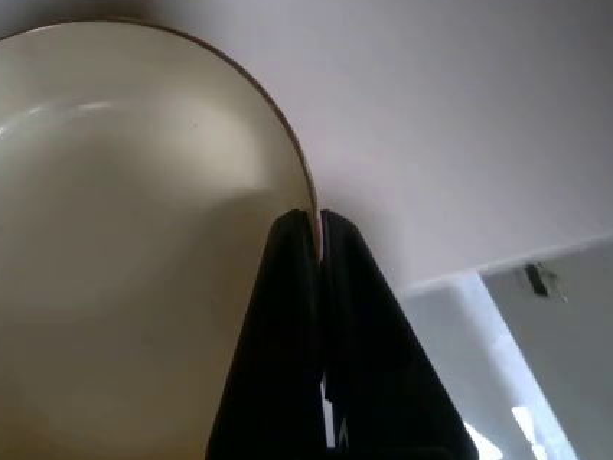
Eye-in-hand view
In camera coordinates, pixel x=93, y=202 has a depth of 168 mm.
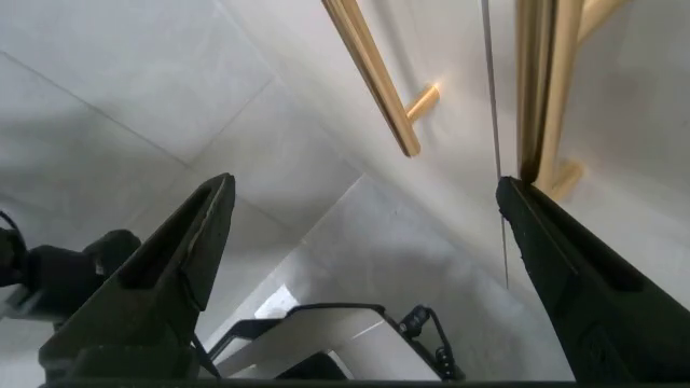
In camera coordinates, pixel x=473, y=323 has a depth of 698 mm.
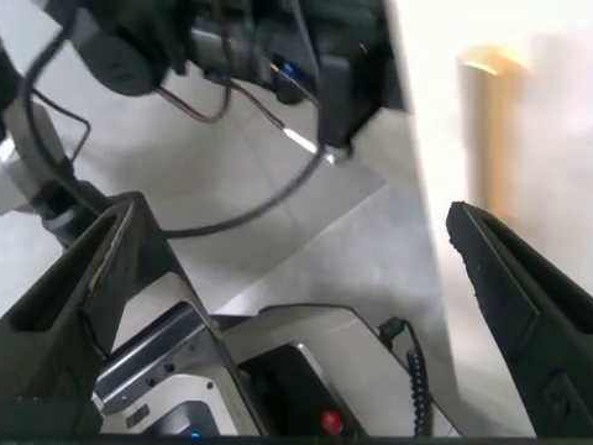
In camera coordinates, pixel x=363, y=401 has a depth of 568 mm.
